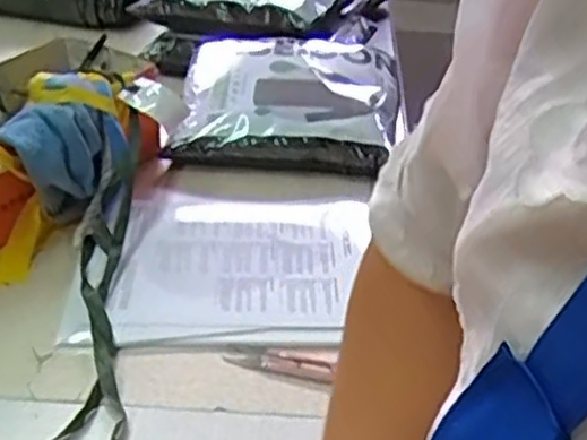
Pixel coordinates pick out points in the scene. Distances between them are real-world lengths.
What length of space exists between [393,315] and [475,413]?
0.183 m

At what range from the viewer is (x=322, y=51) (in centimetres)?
116.4

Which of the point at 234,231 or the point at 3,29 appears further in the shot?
the point at 3,29

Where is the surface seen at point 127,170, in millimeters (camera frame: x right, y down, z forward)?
(-174, -52, 858)

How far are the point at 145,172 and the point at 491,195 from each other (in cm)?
77.6

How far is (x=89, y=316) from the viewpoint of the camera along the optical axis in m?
0.744

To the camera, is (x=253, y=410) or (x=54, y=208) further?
(x=54, y=208)

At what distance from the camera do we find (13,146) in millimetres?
804

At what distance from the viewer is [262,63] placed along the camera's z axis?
3.717 ft

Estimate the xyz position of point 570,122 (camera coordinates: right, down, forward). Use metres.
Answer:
(0.084, -0.030, 0.249)

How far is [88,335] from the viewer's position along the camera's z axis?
28.93 inches

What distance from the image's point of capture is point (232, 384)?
0.690 meters

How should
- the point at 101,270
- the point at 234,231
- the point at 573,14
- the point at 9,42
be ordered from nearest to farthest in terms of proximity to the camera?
the point at 573,14
the point at 101,270
the point at 234,231
the point at 9,42

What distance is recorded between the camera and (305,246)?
85.0 centimetres

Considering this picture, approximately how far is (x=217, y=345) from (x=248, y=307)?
5.5cm

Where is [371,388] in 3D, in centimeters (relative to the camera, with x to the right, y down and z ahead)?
(4.1, 8.9, 43.5)

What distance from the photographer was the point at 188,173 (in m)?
0.984

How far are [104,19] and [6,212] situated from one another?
2.383 feet

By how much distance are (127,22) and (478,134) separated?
1.252 meters

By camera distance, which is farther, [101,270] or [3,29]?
[3,29]

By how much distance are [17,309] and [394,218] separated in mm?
465

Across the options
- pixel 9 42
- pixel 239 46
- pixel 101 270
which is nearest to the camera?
pixel 101 270

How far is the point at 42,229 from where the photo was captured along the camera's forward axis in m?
0.853
